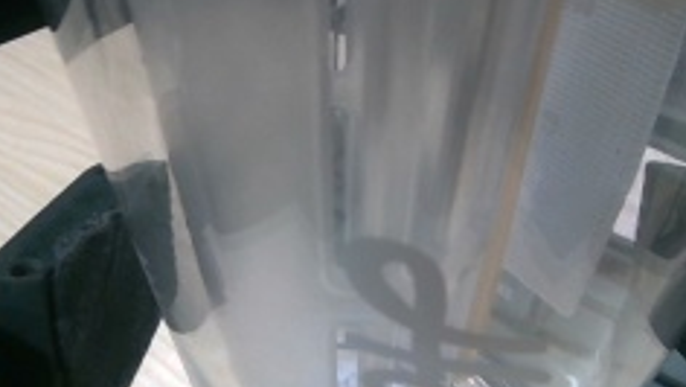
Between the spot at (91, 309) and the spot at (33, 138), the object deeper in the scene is the spot at (33, 138).
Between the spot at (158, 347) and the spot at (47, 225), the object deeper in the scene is the spot at (158, 347).
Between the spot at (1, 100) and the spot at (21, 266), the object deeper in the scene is the spot at (1, 100).
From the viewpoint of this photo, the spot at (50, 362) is seven centimetres away.
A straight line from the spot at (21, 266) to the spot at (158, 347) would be twenty-three centimetres long.
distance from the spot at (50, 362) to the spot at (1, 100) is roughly forty-two centimetres
